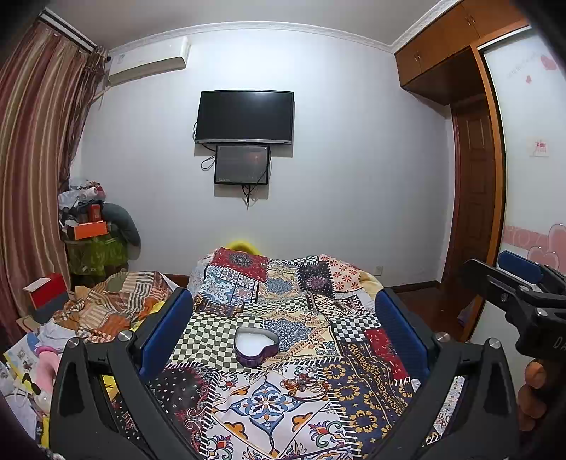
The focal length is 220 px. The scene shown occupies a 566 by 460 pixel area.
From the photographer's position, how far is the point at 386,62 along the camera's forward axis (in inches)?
59.22

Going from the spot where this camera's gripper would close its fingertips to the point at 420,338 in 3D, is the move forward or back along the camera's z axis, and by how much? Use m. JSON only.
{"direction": "back", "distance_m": 0.064}

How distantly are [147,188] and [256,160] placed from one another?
36.59 inches

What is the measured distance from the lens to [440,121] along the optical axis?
5.448 ft

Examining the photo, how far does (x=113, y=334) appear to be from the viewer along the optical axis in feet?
1.75

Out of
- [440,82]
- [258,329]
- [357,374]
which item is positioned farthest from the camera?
[440,82]

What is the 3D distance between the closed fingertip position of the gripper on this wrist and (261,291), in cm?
70.8

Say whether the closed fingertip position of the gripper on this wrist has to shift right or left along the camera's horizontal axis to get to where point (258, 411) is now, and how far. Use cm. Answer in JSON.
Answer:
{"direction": "left", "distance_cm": 3.6}

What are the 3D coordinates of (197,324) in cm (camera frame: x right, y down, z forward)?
(-20.7, 23.1, 45.9)

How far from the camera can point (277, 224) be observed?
1.68 m

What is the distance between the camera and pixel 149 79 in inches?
52.55

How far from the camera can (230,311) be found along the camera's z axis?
58.5 cm

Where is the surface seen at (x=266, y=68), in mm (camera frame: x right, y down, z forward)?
(-143, -1314, 1443)

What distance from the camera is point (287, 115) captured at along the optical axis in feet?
4.84

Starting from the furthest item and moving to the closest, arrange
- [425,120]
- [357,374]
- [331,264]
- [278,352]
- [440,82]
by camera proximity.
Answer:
[425,120]
[440,82]
[331,264]
[278,352]
[357,374]

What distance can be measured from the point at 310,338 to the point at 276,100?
5.173 ft

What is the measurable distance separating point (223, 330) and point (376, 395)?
14.46 inches

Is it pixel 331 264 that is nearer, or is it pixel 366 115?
pixel 331 264

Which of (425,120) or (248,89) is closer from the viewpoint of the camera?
(248,89)

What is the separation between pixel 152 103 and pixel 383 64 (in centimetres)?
217.0

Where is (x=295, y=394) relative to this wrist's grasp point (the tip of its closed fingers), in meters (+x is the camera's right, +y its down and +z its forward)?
(0.019, 0.229, 0.141)

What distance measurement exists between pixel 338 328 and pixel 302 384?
21.5 centimetres

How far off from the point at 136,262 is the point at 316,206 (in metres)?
1.64

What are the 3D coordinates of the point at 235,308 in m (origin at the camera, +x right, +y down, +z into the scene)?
(-0.152, 0.249, 0.636)

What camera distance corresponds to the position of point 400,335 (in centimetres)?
8.0

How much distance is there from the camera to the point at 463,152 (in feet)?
4.99

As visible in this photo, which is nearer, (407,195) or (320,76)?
(320,76)
